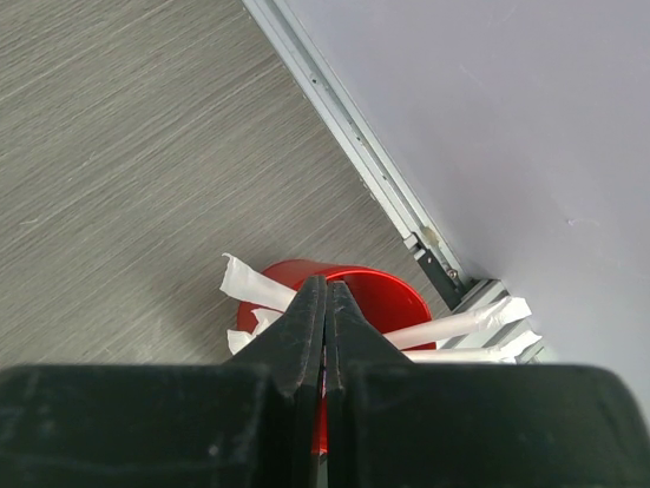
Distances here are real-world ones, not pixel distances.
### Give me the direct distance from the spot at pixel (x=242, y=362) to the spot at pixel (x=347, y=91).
The distance separating the spot at pixel (x=242, y=362) and the spot at pixel (x=347, y=91) is roughly 16.8 inches.

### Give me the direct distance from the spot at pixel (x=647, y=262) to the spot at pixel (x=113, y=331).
The distance separating the spot at pixel (x=647, y=262) and the spot at pixel (x=113, y=331) is roughly 15.3 inches.

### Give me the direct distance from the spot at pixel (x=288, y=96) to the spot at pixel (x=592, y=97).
The distance separating the spot at pixel (x=288, y=96) and the spot at pixel (x=592, y=97) is roughly 9.7 inches.

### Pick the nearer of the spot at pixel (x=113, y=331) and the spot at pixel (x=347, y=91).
Weighing the spot at pixel (x=113, y=331) against the spot at pixel (x=347, y=91) for camera distance, the nearer is the spot at pixel (x=113, y=331).

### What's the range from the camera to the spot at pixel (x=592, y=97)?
Looking through the camera, the spot at pixel (x=592, y=97) is about 9.8 inches away.

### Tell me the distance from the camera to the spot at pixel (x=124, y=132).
In this image, the depth of the spot at pixel (x=124, y=132) is roughly 14.6 inches.

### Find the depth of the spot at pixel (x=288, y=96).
From where the picture was taken, the spot at pixel (x=288, y=96) is about 16.1 inches away.

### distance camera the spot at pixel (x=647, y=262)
In camera coordinates, the spot at pixel (x=647, y=262) has a depth of 11.6 inches.

